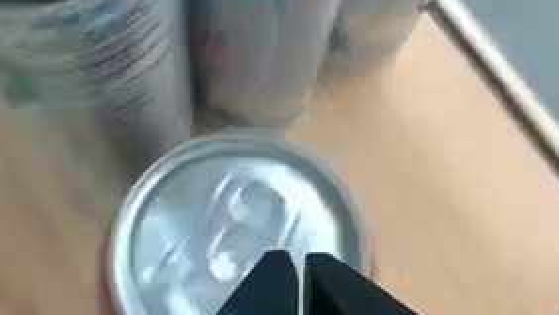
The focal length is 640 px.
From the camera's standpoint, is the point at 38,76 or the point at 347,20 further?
the point at 347,20

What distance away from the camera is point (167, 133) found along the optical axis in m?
0.203

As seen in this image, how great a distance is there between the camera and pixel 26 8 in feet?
0.390

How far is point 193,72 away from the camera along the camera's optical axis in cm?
23.4

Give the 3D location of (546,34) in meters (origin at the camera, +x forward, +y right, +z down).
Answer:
(1.356, 0.547, -0.252)

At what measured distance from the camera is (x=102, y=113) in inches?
6.44

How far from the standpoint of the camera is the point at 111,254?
0.135m

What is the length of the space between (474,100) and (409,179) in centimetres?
5.1

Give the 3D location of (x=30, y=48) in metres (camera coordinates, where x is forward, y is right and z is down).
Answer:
(0.129, -0.050, -0.022)

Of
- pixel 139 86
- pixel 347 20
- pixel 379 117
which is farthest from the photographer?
pixel 379 117

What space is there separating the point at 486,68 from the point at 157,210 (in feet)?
0.754

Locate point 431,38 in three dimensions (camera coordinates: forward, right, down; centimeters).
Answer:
(30.4, 7.0, -5.5)

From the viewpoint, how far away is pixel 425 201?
0.275 metres

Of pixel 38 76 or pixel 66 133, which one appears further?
pixel 66 133

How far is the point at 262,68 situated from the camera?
0.703ft

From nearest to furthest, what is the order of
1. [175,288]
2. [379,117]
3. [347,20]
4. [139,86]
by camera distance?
1. [175,288]
2. [139,86]
3. [347,20]
4. [379,117]

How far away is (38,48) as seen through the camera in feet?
0.423

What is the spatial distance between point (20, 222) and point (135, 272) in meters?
0.191

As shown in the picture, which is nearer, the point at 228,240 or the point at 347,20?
the point at 228,240

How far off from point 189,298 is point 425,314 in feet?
0.492

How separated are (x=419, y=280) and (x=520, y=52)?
118.6 cm

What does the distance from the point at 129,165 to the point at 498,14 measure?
1.297 meters

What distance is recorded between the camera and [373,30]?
0.847 feet
